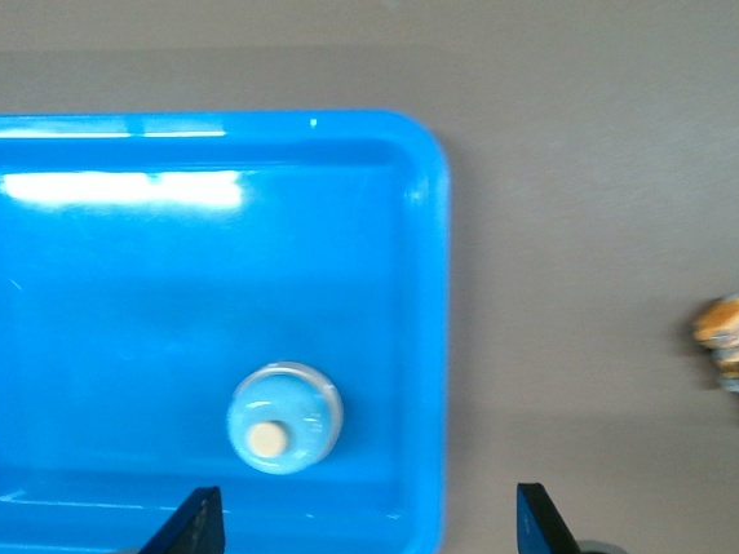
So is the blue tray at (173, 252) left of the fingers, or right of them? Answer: left
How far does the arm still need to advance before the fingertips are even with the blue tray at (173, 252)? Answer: around 5.6 in
